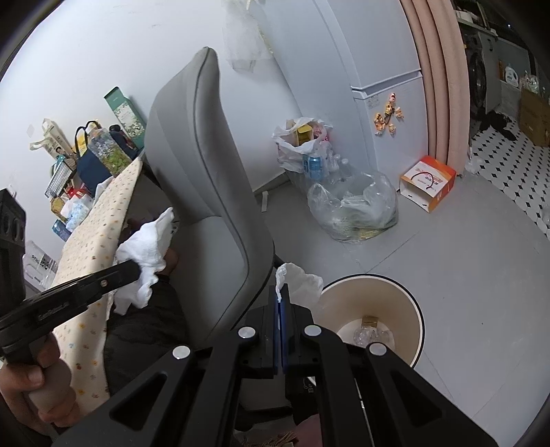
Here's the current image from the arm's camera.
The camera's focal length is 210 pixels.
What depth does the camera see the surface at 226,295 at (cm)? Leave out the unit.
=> 46.4
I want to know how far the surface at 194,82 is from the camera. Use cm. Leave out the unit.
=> 26.0
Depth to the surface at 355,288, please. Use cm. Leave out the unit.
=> 40.8
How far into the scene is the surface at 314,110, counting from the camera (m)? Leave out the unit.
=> 0.888
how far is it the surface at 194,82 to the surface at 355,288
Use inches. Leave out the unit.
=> 19.3
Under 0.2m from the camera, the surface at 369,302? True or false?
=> false
